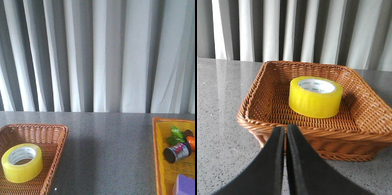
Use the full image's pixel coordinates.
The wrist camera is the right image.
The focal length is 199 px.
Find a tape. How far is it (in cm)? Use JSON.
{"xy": [315, 96], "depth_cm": 38.1}
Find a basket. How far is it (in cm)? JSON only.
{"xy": [256, 121], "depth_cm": 26.8}
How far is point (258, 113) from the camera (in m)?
0.350
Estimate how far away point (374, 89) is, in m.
0.598
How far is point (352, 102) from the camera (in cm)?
44.5
